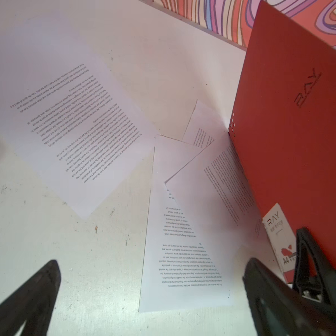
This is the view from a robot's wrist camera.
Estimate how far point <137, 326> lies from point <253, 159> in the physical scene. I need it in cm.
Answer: about 33.7 cm
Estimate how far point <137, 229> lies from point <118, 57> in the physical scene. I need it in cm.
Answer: about 31.4 cm
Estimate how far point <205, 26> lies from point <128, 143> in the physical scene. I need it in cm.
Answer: about 42.0 cm
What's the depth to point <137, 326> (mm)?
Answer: about 306 mm
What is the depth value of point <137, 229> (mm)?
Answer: about 331 mm
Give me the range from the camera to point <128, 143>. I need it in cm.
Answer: about 34.8 cm
